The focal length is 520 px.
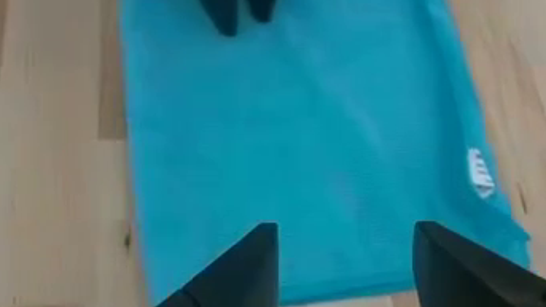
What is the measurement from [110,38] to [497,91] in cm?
22.9

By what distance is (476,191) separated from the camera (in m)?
0.280

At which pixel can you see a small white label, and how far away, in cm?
(479, 170), 28.6 cm

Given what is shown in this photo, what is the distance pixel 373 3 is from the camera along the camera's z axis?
31.7 centimetres

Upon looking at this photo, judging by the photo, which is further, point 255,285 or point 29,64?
point 29,64

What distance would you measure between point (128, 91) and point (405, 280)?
0.541 ft

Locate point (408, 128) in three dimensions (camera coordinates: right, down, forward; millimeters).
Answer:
(76, -14, 287)

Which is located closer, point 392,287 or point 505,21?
point 392,287

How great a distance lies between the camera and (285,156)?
0.262 metres

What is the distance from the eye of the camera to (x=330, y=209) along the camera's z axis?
0.840 feet

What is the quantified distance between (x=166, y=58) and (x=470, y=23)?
0.199 m

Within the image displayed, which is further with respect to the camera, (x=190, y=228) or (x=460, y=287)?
(x=190, y=228)

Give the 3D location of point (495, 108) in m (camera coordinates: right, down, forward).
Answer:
(0.137, -0.027, 0.309)

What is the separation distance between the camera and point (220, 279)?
0.077m

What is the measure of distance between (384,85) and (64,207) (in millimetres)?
180

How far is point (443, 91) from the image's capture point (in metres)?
0.304

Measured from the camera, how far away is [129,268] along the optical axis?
224 mm

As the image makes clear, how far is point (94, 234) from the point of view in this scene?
226 millimetres
